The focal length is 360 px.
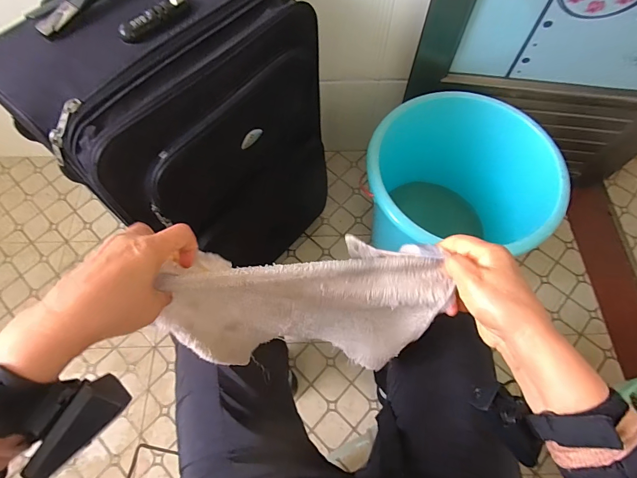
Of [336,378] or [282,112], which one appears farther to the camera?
[336,378]

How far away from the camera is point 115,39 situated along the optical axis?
1.499 ft

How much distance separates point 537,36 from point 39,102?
86.2 centimetres

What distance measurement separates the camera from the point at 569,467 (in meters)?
0.269

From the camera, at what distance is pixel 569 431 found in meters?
0.269

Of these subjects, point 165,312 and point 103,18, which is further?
point 103,18

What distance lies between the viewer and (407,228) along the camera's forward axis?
2.235ft

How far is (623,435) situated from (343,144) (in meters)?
0.881

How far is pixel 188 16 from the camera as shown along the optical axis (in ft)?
1.570

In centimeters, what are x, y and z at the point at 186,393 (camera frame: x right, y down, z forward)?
(-16.9, 19.7, 45.7)

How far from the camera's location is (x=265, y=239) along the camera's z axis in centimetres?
76.0

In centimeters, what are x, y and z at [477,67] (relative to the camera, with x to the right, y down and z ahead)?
(35.1, -38.0, 79.3)

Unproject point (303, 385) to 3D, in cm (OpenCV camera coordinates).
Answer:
(-3.7, 36.1, 88.2)

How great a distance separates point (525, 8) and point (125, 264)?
0.798 metres

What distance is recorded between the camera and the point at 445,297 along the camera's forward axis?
34.9 cm

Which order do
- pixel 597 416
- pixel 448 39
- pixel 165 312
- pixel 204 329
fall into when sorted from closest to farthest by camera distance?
1. pixel 597 416
2. pixel 165 312
3. pixel 204 329
4. pixel 448 39

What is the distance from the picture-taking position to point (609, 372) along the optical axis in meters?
0.889

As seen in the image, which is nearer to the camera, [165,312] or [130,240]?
[130,240]

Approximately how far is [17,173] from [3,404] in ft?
3.975

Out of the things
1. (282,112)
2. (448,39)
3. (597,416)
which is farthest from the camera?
(448,39)

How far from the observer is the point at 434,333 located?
49.6 centimetres

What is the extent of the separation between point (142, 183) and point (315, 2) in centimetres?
52.3

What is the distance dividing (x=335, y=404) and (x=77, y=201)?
0.954m
